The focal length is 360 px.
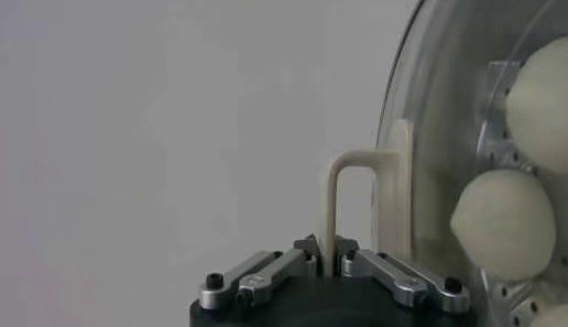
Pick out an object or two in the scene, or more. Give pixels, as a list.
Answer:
- glass lid (440, 82)

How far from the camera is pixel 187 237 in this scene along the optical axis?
1.645 feet

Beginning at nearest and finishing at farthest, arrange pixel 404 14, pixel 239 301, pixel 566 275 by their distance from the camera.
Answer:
pixel 239 301 → pixel 566 275 → pixel 404 14

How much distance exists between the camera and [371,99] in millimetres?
494

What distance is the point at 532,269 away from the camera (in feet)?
0.719

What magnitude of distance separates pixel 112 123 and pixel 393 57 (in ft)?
1.285

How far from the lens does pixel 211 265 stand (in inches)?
19.66

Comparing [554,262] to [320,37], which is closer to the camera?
[554,262]

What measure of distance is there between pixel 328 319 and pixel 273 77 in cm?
40.4

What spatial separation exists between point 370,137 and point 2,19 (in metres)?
0.514

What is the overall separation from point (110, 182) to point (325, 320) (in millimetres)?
446

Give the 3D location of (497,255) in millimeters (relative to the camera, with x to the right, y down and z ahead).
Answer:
(138, 60, 224)

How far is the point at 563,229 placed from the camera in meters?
0.214

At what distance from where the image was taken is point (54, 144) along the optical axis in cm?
50.6

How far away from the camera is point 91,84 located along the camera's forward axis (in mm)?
498

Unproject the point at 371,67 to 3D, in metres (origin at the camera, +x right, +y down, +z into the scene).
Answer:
(0.122, -0.132, 0.490)

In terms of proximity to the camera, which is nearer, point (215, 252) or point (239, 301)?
point (239, 301)

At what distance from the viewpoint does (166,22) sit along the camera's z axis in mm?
489
